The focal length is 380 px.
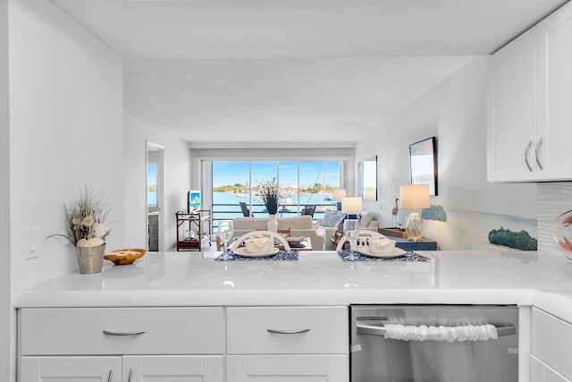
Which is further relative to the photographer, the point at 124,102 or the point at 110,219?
the point at 124,102

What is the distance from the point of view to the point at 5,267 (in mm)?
1287

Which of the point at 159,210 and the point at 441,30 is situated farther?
the point at 159,210

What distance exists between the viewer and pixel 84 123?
1.74m

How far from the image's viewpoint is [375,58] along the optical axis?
10.7 ft

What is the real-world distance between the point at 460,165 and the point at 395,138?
7.39 feet

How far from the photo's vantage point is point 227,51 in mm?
2062

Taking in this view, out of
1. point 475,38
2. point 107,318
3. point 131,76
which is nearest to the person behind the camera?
point 107,318

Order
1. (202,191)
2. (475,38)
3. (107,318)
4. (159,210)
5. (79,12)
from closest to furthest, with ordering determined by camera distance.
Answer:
(107,318), (79,12), (475,38), (159,210), (202,191)

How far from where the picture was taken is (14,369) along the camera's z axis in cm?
129

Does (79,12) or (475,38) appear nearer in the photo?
(79,12)

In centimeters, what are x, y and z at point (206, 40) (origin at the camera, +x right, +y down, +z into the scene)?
(-41, -76, 191)

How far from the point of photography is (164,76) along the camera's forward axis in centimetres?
381

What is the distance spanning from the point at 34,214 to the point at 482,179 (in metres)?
3.02

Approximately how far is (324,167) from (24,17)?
29.3ft

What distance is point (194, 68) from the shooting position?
356cm

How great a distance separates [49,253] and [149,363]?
2.04 feet

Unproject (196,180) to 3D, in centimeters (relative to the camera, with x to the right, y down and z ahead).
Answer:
(-225, -27, 941)

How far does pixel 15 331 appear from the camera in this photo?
1297 mm

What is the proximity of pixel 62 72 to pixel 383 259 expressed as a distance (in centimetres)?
168

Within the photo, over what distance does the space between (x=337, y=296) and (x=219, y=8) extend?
4.12ft

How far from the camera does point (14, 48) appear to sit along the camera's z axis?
1.32 metres

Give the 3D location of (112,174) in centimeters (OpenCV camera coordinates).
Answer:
(-94, -9, 203)
